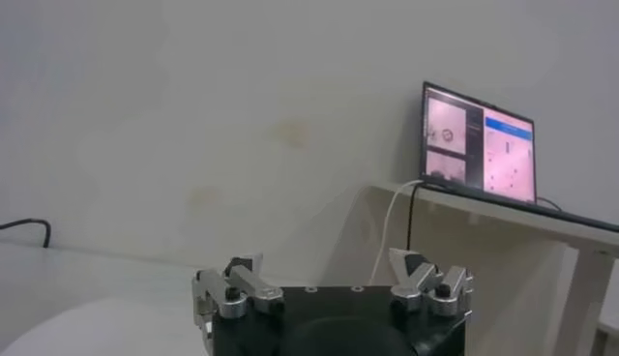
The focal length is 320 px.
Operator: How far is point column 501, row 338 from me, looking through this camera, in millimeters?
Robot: Approx. 840 millimeters.
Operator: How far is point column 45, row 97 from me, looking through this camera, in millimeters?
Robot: Approx. 573 millimeters.
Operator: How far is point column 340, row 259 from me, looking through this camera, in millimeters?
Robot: Approx. 753 millimeters.
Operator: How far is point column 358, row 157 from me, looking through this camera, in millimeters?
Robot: Approx. 745 millimeters.
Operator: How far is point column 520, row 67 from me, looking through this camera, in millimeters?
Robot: Approx. 862 millimeters.
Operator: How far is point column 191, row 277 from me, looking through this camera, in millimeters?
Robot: Approx. 601 millimeters.
